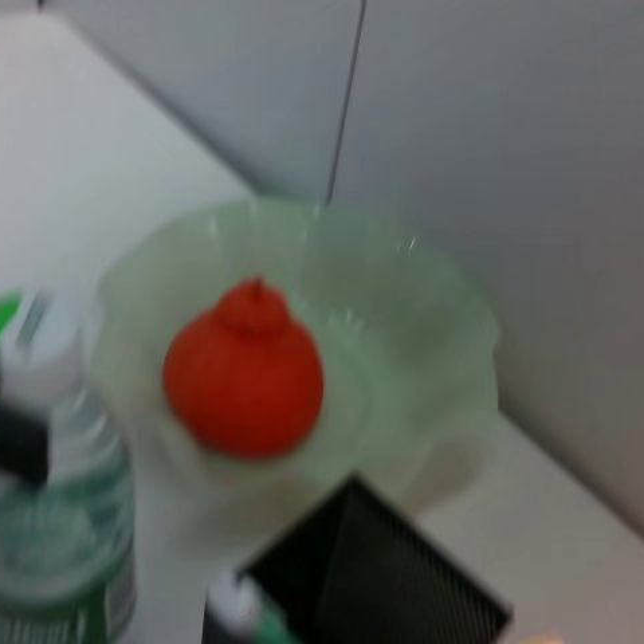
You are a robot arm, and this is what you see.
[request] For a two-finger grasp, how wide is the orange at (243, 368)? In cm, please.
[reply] I'd put it at 8.0 cm.
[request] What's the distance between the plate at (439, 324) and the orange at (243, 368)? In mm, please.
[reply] Looks like 134 mm.
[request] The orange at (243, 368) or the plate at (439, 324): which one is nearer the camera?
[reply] The orange is the nearer one.
